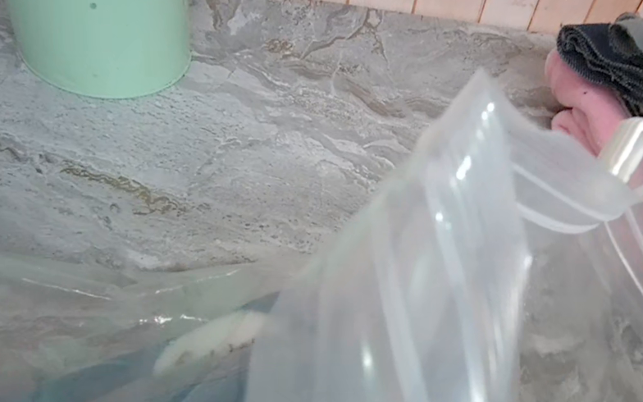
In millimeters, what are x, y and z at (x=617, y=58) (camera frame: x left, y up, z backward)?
(-216, 98, -380)

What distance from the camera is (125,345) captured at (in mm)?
291

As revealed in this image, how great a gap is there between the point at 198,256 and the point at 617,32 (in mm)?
320

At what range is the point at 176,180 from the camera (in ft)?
1.187

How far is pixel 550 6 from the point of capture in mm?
571

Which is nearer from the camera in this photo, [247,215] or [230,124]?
[247,215]

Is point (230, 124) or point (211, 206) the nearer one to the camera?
point (211, 206)

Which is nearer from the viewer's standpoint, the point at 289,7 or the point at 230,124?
the point at 230,124

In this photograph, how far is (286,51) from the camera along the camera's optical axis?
0.461m

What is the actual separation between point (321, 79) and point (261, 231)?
15.0cm

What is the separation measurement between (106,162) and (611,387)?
33.3cm

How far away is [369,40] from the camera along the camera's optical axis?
19.28 inches

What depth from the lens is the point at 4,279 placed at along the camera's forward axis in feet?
1.016

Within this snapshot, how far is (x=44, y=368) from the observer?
0.925 ft

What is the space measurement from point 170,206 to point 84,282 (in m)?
0.061

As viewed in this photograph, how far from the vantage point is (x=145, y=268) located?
32.1 cm

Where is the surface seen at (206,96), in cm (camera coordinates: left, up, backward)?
(7.3, 6.4, -41.4)

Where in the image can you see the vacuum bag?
(395, 358)
